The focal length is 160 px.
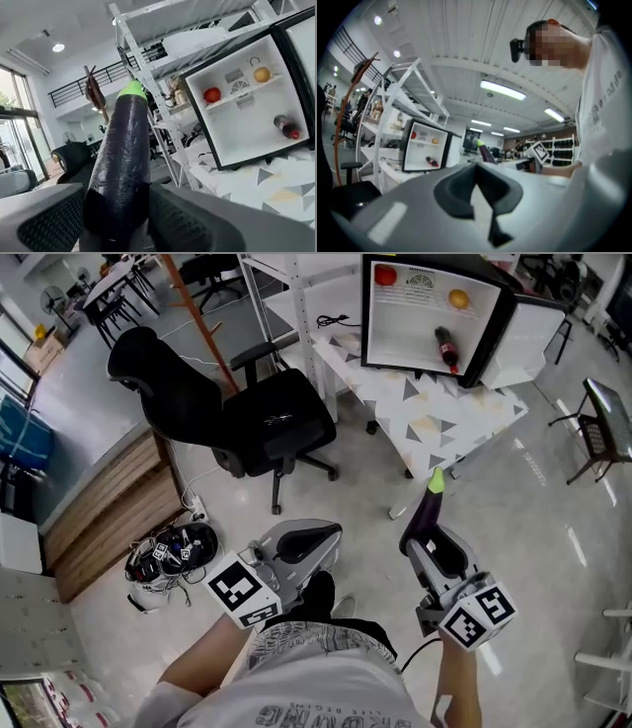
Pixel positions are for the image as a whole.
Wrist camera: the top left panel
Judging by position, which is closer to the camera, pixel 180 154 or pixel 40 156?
pixel 180 154

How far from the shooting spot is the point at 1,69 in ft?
11.379

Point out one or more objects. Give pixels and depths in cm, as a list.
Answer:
- eggplant (119, 177): 10.5 cm

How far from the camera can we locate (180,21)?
1433mm

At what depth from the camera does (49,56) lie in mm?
4973

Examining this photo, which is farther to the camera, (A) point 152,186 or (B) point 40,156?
(B) point 40,156

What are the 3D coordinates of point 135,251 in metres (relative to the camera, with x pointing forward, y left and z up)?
(0.099, 0.010, -0.085)

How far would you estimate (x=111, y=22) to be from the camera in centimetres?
489.8

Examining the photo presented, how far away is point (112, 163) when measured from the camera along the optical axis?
4.26 inches

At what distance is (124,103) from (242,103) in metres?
0.832

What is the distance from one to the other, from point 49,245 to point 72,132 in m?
6.618

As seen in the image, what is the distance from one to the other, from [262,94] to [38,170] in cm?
558.9

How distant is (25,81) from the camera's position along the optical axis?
4763 mm

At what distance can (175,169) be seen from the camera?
5.487ft

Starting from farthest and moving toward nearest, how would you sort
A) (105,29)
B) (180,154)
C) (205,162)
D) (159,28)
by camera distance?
(105,29) > (159,28) > (180,154) > (205,162)

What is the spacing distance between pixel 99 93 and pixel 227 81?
89.8 centimetres

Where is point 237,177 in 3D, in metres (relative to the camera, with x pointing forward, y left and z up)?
(0.668, -0.332, -0.214)

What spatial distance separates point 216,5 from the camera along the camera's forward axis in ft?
4.573
